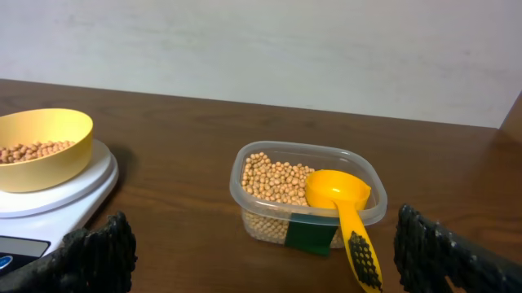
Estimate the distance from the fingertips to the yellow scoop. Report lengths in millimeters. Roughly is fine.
181mm
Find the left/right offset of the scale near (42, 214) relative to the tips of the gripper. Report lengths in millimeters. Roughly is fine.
224mm left
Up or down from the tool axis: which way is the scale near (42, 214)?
down
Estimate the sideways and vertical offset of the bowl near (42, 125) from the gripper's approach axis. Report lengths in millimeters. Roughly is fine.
271mm left; 43mm down
